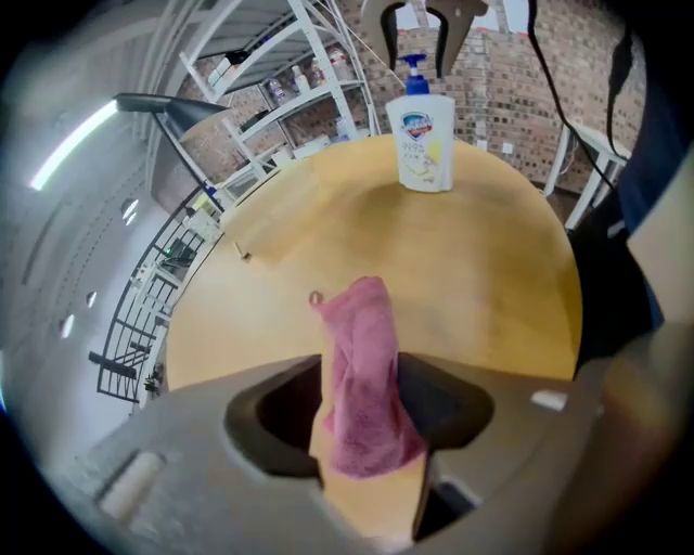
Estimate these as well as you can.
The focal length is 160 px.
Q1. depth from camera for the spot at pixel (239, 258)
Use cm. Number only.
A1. 32.2

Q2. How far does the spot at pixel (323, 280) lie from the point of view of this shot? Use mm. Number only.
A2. 211

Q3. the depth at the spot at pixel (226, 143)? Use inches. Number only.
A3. 56.1

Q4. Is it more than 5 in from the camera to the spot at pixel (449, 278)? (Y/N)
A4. Y

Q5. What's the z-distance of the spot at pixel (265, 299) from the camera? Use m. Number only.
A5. 0.228

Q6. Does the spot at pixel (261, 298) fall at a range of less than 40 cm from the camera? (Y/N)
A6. Y

